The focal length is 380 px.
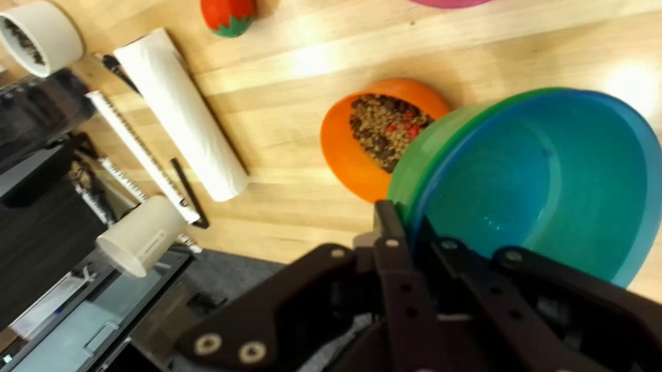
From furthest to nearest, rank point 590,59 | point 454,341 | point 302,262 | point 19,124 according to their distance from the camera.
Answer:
point 19,124 > point 590,59 > point 302,262 > point 454,341

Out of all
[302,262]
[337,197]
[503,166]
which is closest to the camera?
[302,262]

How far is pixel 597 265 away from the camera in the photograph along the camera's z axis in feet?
0.601

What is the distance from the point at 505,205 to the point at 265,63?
0.264m

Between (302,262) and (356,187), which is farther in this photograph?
(356,187)

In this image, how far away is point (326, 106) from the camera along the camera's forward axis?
14.72 inches

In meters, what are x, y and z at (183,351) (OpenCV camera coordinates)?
(-0.030, 0.034, 0.079)

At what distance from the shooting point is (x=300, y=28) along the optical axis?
328 mm

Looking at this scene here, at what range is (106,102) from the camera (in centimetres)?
55.7

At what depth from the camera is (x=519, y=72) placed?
10.61 inches

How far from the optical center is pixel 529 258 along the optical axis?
0.117m

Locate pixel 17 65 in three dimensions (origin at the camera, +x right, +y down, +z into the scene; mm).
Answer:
(-508, -196, 615)

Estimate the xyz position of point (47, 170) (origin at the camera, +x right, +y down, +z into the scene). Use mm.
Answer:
(-461, -25, 617)

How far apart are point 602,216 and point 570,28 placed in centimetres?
12.7

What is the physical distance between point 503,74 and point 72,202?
1.018 meters

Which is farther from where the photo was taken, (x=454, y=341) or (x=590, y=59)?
(x=590, y=59)

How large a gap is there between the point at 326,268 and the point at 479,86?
23.6 cm

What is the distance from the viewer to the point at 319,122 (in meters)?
0.392

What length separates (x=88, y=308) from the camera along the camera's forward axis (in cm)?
269.1

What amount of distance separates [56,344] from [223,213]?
8.715ft

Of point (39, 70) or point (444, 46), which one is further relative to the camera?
point (39, 70)

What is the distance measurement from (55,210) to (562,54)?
41.69 inches

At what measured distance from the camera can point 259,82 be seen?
1.293ft
